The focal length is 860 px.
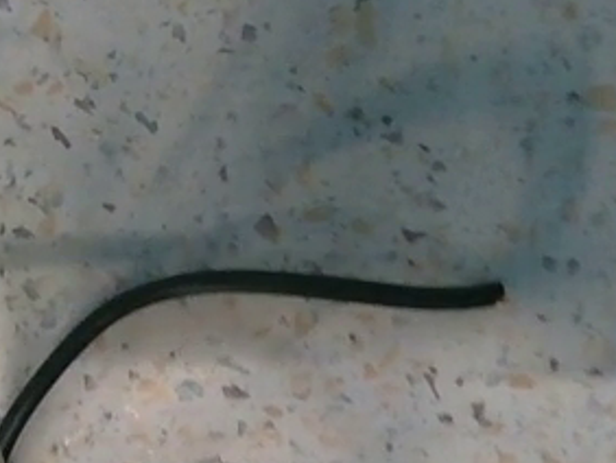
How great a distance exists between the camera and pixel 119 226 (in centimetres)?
11.8

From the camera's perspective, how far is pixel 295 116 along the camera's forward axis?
0.376ft

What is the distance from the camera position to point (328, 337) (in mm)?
120

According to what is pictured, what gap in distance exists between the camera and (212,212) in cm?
11.7

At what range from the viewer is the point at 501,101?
0.373 ft

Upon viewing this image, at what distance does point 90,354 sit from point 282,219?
0.112 feet

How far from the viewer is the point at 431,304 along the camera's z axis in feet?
0.388

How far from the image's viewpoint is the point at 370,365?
0.395ft

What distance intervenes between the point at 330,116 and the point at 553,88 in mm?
29

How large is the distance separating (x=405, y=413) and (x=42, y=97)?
0.066 meters

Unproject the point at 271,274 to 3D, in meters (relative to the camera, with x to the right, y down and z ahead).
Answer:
(-0.005, 0.006, 0.118)

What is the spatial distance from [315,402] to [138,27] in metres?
0.057

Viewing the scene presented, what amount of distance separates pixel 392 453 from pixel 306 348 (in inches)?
0.79

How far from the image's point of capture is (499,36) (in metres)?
0.112

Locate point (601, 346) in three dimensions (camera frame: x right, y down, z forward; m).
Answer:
(0.041, 0.016, 0.119)

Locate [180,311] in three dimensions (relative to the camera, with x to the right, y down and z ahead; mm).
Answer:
(-18, 11, 120)

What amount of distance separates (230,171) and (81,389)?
0.039 metres

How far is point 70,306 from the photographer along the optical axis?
12.0cm
